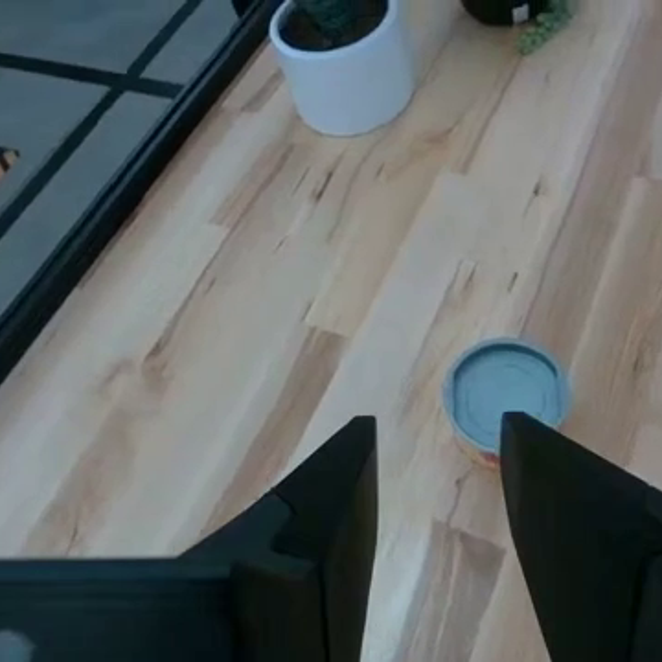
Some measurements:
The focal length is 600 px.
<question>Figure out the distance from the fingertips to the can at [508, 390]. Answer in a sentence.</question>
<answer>Measured at the fingertips, my distance to the can at [508, 390] is 0.21 metres.</answer>
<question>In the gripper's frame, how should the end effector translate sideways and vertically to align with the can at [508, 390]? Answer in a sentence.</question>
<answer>In the gripper's own frame, pointing the fingers straight at the can at [508, 390] calls for a shift of 0.06 metres to the right and 0.08 metres down.</answer>
